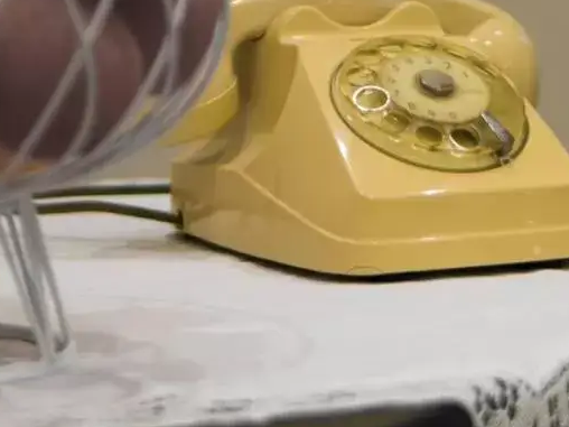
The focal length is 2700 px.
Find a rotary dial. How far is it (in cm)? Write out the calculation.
Location: (430, 103)
Opposite edges: (335, 74), (525, 133)
Apparent size = √((525 - 335)² + (133 - 74)²) = 199 px
True size ≈ 10.6 cm
Distance = focal length · true size / apparent size = 2700 · 10.6 / 199 = 143.8 cm
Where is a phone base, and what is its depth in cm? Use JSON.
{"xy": [383, 251], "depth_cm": 132.6}
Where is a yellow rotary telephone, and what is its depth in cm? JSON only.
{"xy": [376, 136], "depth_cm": 138.7}
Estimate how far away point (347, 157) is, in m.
1.363
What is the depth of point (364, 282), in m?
1.326
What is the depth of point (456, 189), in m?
1.356
